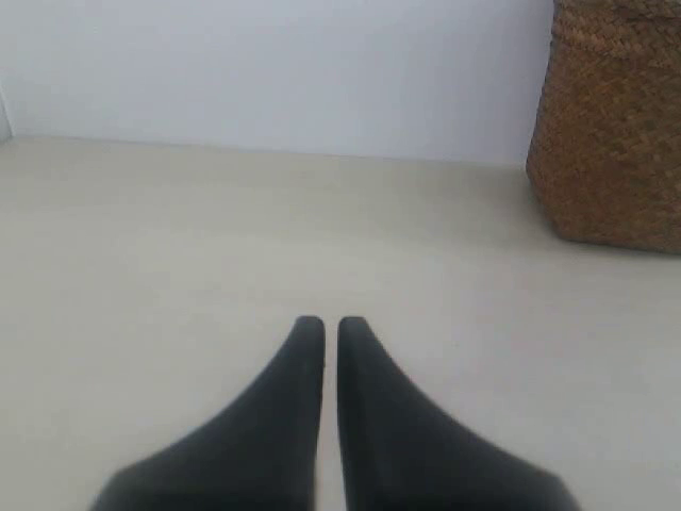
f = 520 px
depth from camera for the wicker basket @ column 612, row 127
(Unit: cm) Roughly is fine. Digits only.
45

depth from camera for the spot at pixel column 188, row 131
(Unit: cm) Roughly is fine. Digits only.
70

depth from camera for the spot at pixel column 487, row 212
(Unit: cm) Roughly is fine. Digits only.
57

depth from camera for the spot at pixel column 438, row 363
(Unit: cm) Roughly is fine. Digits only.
38

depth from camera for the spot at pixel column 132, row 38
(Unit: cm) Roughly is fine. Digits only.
64

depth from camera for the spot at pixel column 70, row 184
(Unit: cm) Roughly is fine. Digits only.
59

